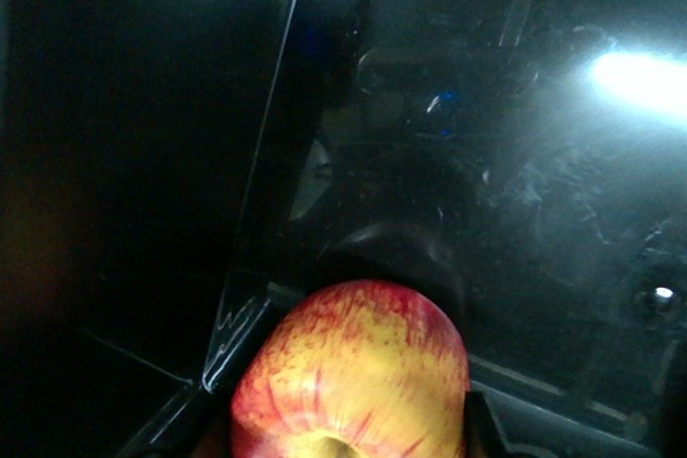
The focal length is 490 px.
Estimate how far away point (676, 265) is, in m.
0.16
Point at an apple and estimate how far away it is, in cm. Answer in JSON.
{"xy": [351, 408], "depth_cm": 12.2}
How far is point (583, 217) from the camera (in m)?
0.16
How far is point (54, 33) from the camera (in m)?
0.08
